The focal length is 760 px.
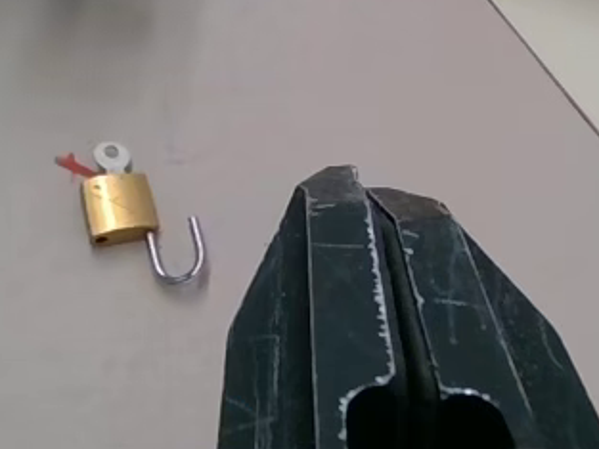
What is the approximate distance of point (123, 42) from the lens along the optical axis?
0.304 m

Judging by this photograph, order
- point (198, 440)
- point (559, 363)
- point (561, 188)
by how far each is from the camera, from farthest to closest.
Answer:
1. point (561, 188)
2. point (198, 440)
3. point (559, 363)

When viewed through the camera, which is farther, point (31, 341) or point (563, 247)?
point (563, 247)

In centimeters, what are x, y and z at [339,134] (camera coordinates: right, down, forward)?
(1.6, -3.7, 30.6)

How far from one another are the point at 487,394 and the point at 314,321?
0.015 meters

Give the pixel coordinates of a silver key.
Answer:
(110, 157)

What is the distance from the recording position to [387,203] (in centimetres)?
8.1

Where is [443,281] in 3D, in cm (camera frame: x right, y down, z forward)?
(1.3, 0.5, 7.1)

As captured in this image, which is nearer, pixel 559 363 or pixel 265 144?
pixel 559 363

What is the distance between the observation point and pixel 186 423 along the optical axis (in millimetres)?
236

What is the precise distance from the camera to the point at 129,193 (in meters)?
0.264

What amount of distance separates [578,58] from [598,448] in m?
0.329

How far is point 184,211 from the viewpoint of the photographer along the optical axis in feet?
0.893

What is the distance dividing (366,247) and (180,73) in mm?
243

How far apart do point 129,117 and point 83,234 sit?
53mm

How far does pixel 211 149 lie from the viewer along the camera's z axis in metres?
0.288

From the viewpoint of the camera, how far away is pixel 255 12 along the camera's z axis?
1.075 feet

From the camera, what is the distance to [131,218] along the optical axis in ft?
0.848
